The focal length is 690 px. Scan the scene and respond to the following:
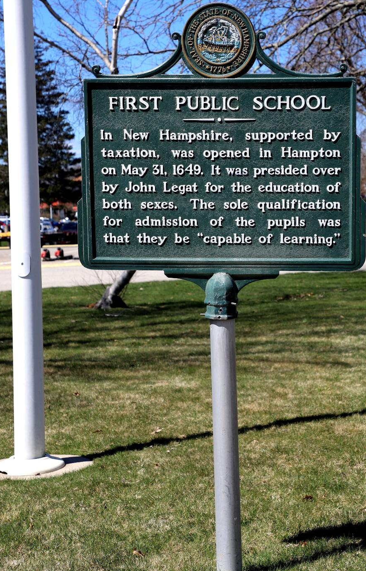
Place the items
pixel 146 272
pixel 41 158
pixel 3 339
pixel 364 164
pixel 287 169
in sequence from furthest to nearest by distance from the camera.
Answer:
pixel 364 164
pixel 41 158
pixel 146 272
pixel 3 339
pixel 287 169

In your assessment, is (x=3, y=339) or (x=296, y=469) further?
(x=3, y=339)

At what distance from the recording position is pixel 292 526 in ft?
13.4

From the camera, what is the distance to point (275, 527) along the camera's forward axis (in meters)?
4.07

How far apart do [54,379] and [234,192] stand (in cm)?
481

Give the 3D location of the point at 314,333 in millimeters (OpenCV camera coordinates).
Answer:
(1907, 691, 10020)

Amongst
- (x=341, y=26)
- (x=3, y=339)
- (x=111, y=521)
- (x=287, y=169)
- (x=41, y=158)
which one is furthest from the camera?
(x=41, y=158)

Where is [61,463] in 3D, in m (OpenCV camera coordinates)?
(-0.91, 1.33, 5.14)

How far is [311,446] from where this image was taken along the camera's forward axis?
211 inches

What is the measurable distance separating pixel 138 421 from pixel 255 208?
315cm

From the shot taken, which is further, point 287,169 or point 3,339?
point 3,339

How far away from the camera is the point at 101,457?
531cm

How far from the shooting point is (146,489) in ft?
15.3

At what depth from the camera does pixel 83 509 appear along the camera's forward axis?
4.39 meters

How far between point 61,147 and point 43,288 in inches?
151

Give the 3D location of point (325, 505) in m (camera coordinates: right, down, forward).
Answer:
(0.90, 1.38, 4.34)

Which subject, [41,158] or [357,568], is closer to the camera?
[357,568]

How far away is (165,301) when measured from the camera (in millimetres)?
14180

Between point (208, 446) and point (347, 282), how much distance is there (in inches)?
485

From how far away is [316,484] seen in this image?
464cm

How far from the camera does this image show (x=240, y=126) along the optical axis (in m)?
3.52

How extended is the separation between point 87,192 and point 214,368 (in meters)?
1.12

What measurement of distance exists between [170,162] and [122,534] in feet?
7.12
